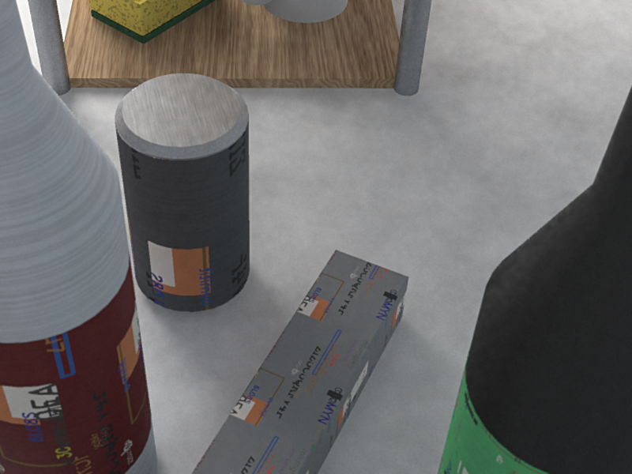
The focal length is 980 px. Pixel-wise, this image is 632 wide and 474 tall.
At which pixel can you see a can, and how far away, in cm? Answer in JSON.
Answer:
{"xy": [186, 189], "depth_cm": 47.7}

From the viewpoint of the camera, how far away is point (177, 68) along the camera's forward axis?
69.3 cm

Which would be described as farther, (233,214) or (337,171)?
(337,171)

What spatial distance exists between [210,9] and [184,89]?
274mm

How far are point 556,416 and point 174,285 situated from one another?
0.911ft

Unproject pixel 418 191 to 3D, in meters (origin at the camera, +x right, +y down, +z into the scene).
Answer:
(0.066, -0.029, 0.627)

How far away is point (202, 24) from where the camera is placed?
73.3cm

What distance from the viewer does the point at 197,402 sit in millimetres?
508

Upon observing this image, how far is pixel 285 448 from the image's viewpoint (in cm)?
45.0

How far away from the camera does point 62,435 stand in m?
0.388

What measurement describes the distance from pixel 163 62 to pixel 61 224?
397mm

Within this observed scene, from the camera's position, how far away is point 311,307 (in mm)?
509

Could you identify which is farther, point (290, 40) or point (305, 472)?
point (290, 40)

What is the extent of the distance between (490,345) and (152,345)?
0.268 m

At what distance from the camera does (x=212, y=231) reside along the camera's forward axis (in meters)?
0.503

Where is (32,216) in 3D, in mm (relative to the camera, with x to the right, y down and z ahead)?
(-91, -6, 314)

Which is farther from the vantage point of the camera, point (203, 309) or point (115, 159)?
point (115, 159)

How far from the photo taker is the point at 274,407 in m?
0.465
